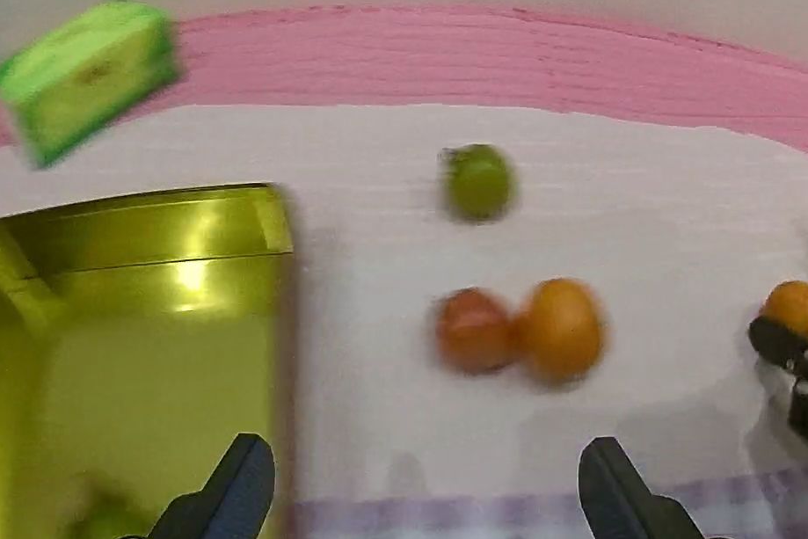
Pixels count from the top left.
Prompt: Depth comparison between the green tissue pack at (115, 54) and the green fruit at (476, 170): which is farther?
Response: green tissue pack

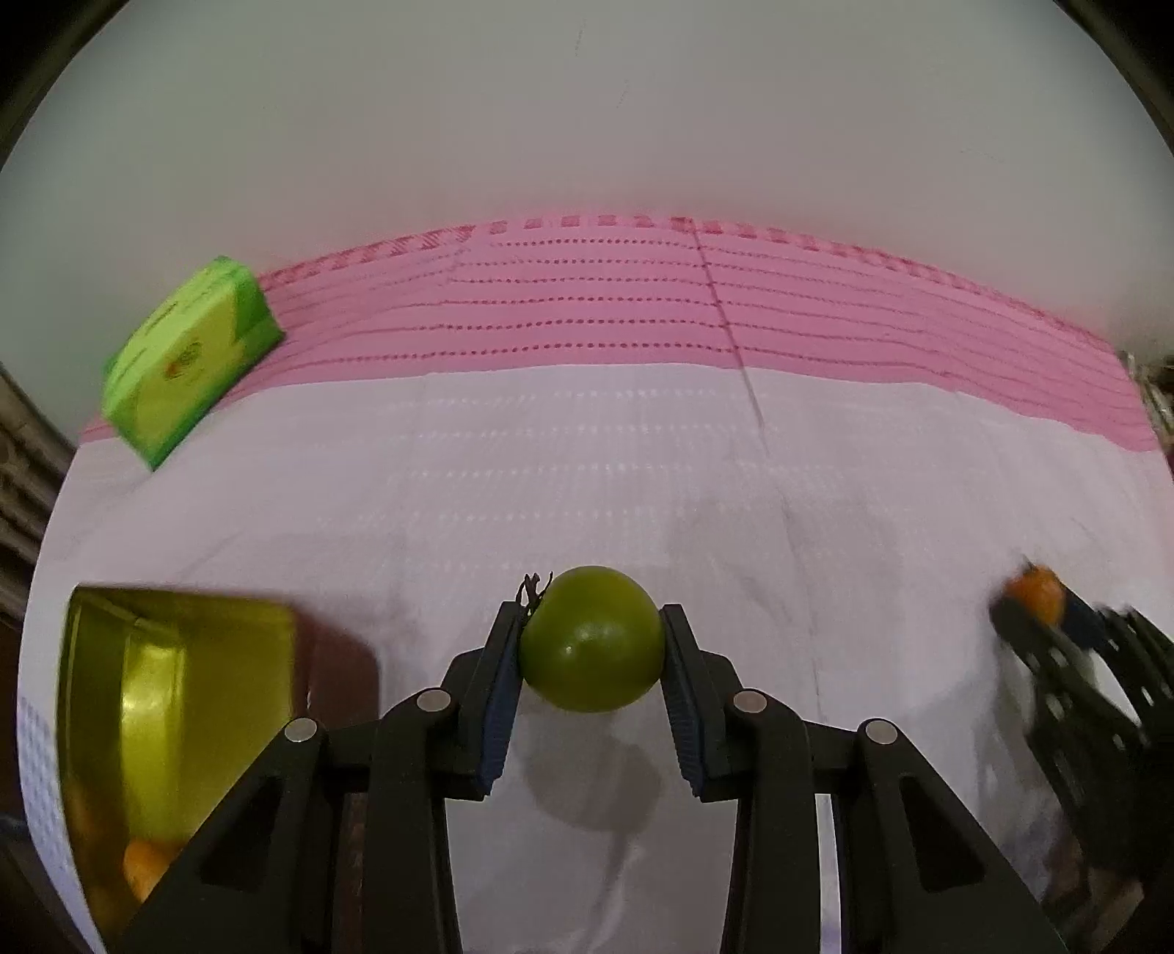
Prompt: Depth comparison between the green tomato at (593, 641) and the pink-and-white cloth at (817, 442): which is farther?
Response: pink-and-white cloth

